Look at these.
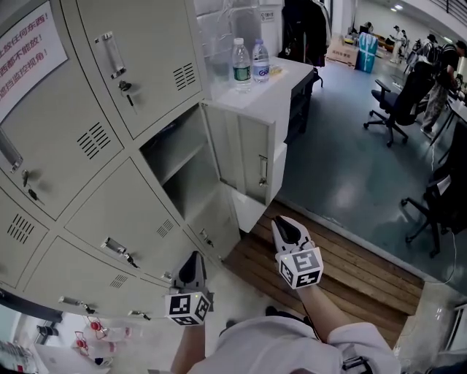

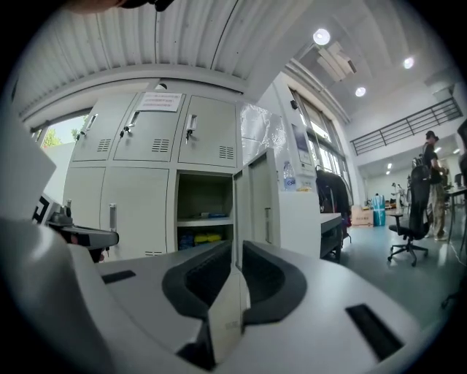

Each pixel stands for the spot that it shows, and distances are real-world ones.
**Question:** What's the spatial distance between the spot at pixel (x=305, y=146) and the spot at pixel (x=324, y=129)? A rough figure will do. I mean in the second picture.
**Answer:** approximately 287 cm

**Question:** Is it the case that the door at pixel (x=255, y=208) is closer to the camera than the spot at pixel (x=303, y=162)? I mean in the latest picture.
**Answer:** yes

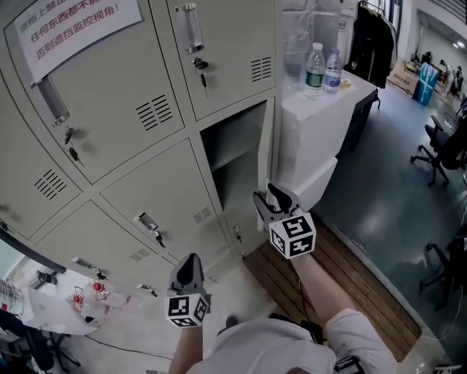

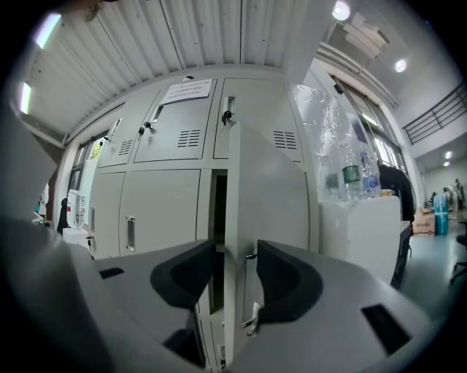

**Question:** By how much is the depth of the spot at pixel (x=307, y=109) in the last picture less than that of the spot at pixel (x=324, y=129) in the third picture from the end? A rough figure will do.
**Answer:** 264 cm

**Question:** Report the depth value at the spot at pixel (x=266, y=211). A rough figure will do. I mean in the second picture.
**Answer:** approximately 29 cm

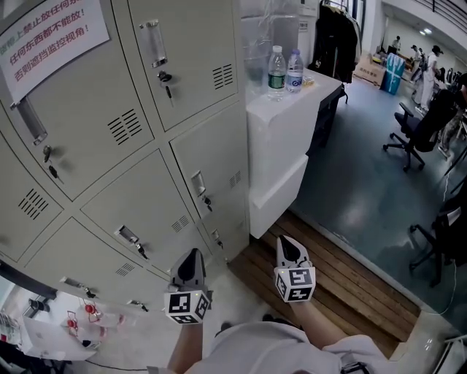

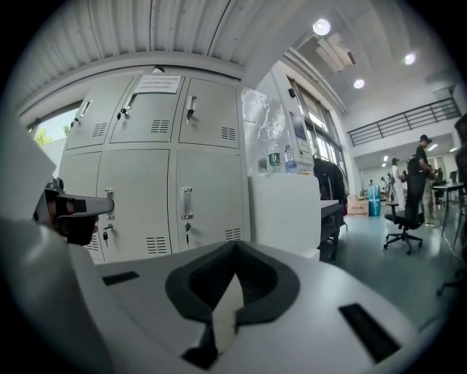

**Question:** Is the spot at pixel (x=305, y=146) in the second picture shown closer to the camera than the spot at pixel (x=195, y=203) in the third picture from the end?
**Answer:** no

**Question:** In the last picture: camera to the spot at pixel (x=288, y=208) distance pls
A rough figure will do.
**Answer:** approximately 49 cm

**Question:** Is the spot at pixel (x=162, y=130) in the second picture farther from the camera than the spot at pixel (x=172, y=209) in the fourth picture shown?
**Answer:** yes

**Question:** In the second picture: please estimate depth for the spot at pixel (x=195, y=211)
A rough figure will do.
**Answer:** approximately 76 cm

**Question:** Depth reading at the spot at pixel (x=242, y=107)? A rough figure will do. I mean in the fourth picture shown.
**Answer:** approximately 33 cm

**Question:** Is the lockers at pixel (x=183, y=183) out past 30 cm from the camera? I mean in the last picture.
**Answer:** yes

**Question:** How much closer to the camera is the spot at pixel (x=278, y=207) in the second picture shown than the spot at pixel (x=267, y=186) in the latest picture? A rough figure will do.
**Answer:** 22 cm

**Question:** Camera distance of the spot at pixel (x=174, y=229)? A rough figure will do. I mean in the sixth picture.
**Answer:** approximately 35 cm

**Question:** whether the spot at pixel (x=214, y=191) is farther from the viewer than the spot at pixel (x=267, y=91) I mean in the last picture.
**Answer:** no

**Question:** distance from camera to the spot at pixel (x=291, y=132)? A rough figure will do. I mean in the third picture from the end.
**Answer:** approximately 31 cm

